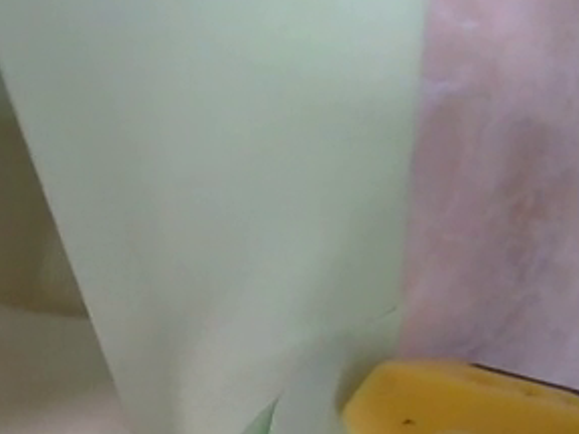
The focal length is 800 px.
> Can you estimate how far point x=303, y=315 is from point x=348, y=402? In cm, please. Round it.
About 2 cm
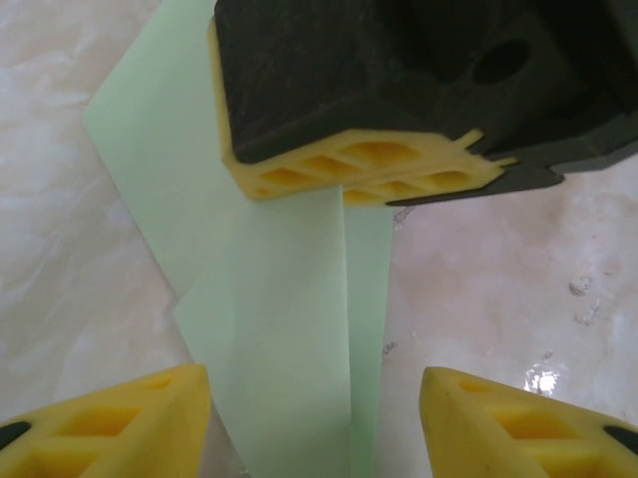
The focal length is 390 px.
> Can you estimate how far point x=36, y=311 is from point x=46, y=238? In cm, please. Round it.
About 3 cm
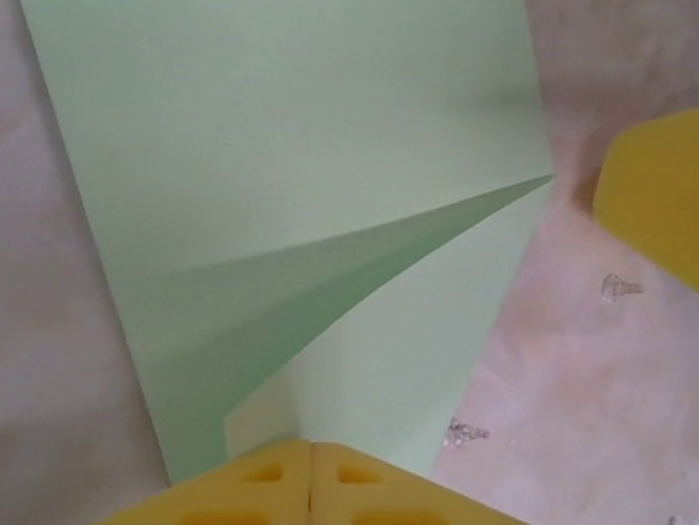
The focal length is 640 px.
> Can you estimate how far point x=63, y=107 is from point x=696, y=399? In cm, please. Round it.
About 17 cm
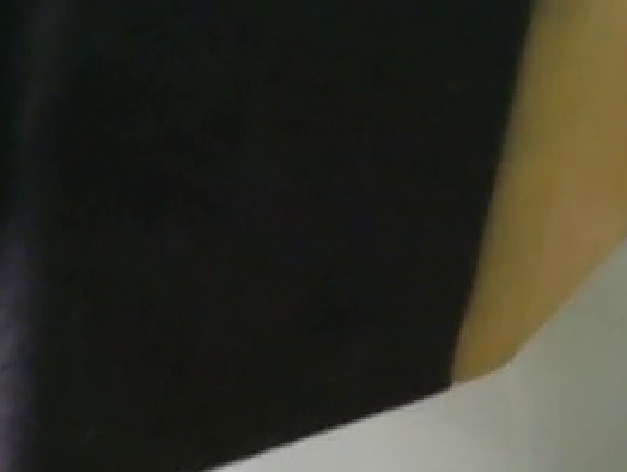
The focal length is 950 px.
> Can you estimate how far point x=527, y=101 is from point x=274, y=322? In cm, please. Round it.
About 2 cm
